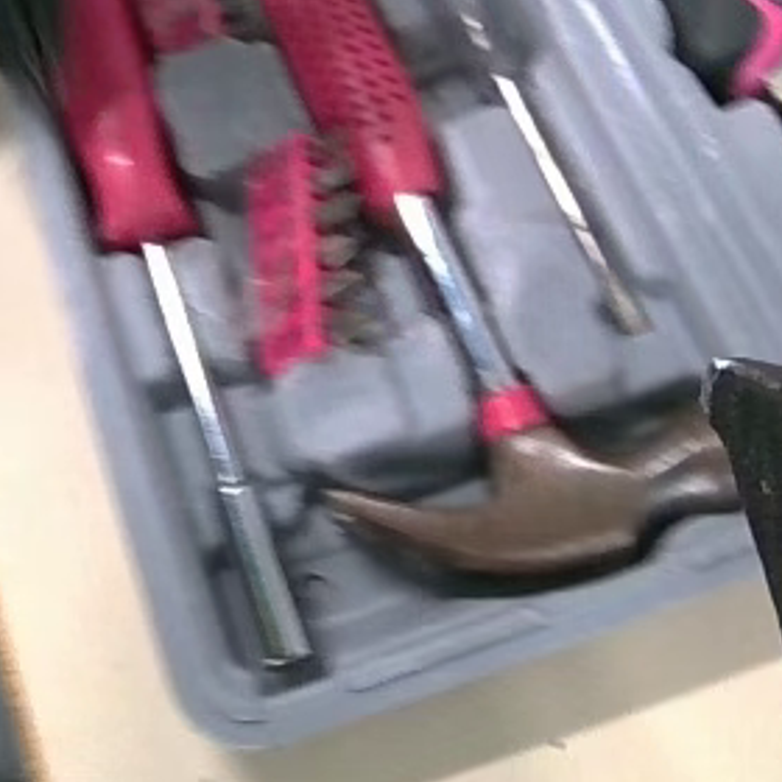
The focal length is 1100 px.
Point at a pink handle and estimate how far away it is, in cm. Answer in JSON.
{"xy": [104, 74], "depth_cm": 24.0}
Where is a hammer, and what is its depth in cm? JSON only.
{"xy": [568, 509], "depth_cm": 18.9}
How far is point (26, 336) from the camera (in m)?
0.238
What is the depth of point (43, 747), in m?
0.203
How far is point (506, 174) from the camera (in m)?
0.222
